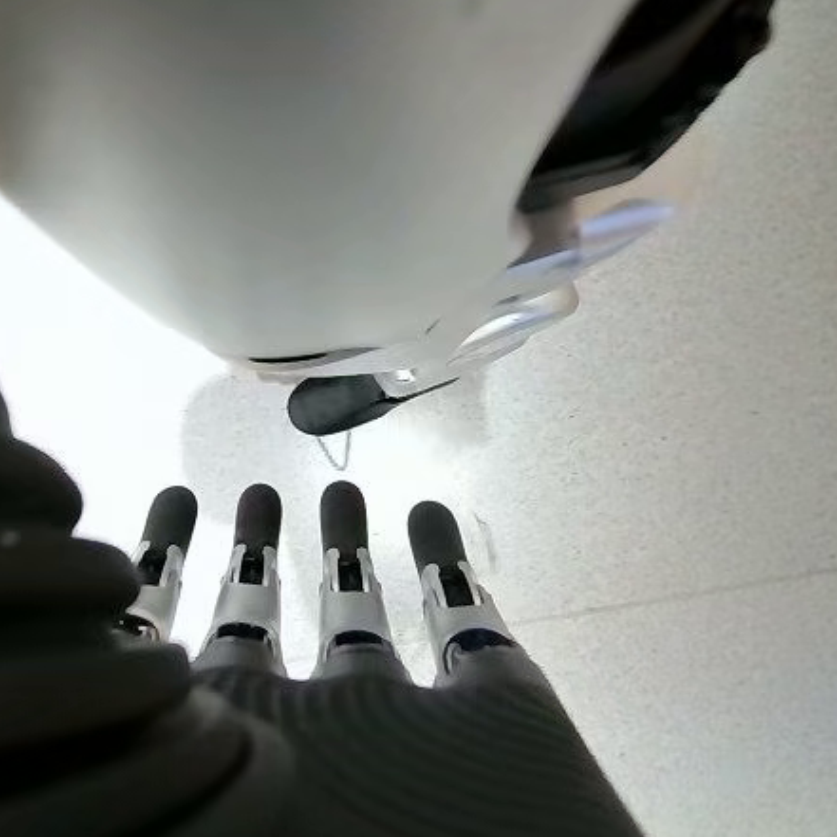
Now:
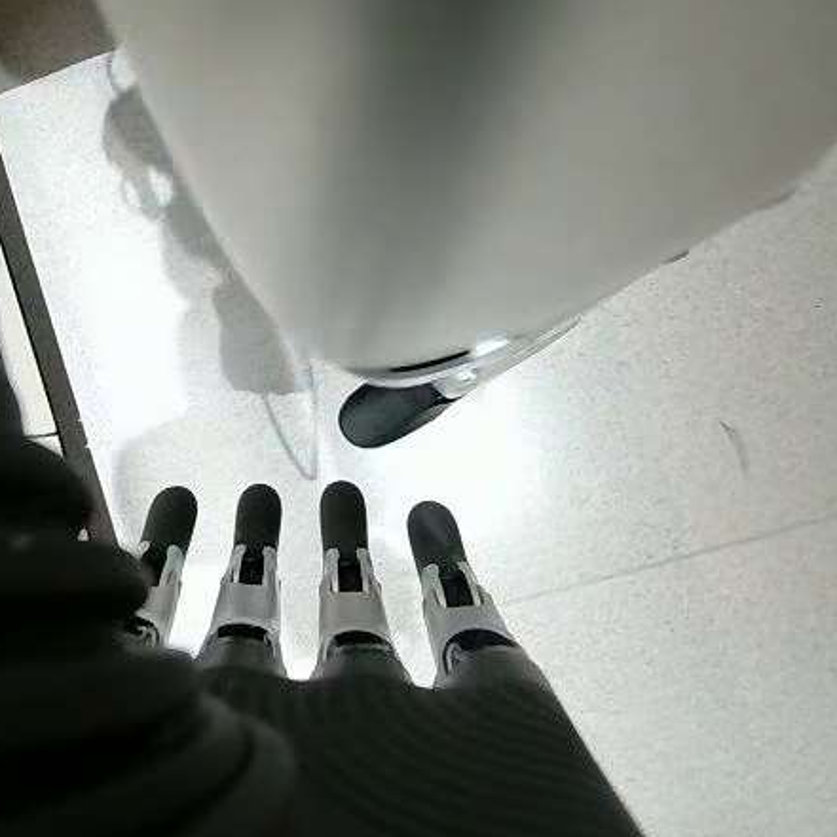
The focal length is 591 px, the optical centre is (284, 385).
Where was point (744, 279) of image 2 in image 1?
[510, 386]
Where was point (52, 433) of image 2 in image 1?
out of view
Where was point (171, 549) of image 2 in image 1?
on the gripper
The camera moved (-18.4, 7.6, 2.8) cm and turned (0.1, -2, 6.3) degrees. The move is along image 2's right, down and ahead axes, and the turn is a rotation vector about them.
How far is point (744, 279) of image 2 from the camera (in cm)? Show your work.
In image 1: (510, 386)
Lens distortion: too large to triangulate
Estimated depth: about 58.1 cm
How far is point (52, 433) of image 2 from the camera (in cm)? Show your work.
In image 1: out of view, so can't triangulate
Estimated depth: about 55.8 cm
